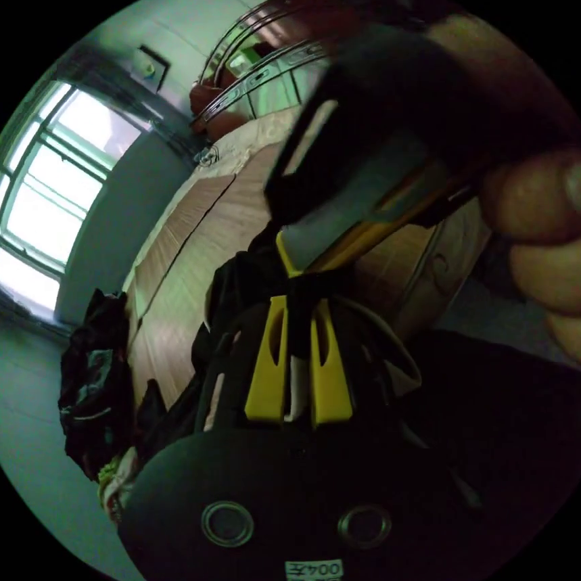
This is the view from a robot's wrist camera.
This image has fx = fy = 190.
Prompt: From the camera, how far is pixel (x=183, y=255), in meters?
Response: 0.816 m from the camera.

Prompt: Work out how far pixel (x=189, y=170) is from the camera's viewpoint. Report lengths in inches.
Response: Roughly 85.5 in from the viewpoint.

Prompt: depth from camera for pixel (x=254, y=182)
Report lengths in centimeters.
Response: The camera is 74.2 cm from pixel (x=254, y=182).

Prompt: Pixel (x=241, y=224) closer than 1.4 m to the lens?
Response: yep

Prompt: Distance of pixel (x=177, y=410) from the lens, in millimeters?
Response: Depth: 412 mm.

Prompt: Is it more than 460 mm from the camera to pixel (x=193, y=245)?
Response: yep

